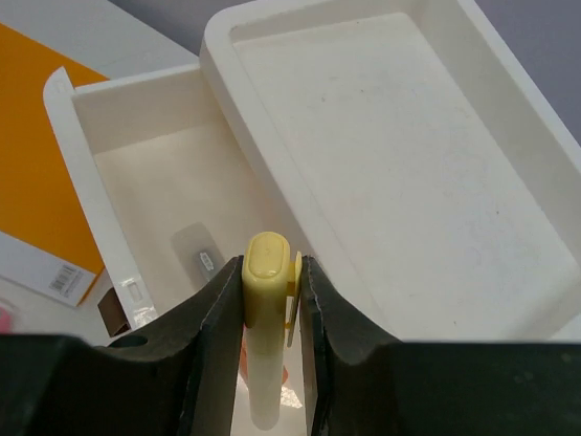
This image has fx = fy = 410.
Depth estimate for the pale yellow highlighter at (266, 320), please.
about 134 millimetres
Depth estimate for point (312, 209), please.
about 218 millimetres
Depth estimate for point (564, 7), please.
about 349 millimetres
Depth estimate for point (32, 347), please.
about 34 millimetres
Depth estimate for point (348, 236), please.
about 229 millimetres
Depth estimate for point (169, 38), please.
about 546 millimetres
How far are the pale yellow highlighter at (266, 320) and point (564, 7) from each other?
about 388 millimetres
